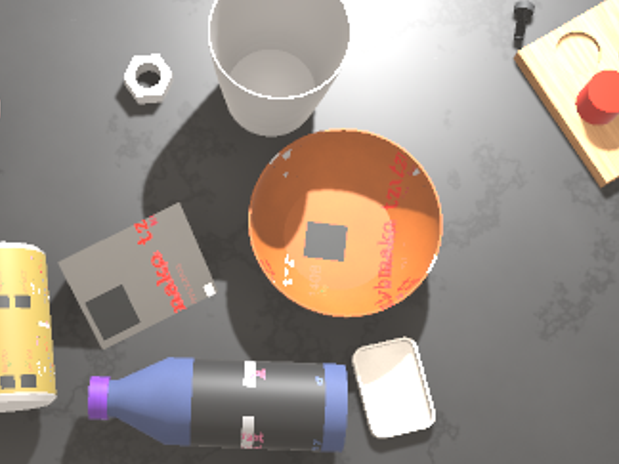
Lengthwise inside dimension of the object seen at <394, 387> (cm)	6.4 cm
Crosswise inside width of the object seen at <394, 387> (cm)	4.4 cm
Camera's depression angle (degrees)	75°
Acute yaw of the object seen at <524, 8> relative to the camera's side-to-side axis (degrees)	79°
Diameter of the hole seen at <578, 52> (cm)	3.5 cm
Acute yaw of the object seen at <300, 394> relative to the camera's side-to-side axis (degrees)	1°
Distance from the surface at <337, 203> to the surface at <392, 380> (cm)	13.8 cm
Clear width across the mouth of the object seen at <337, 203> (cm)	13.4 cm
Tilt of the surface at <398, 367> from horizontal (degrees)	0°
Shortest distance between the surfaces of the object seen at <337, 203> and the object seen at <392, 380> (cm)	2.9 cm
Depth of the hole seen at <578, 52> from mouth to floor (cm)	0.5 cm
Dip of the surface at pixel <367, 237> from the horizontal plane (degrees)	0°
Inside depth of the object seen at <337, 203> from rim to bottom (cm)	4.4 cm
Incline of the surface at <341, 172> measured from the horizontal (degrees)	43°
